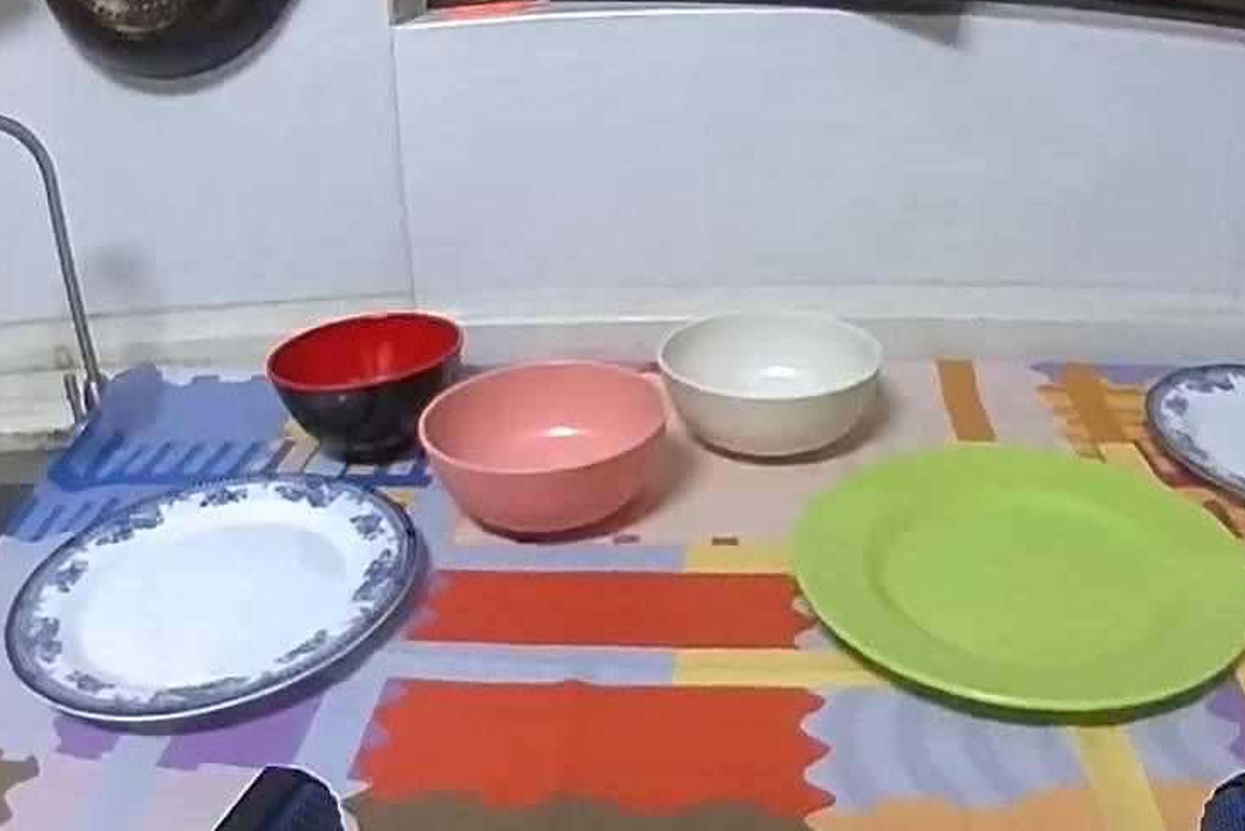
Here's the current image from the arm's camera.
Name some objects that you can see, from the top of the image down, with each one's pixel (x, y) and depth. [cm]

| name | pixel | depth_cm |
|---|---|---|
| white bowl | [751, 384] | 62.0 |
| red and black bowl | [360, 386] | 51.2 |
| pink bowl | [532, 449] | 54.2 |
| blue and white plate | [202, 602] | 43.8 |

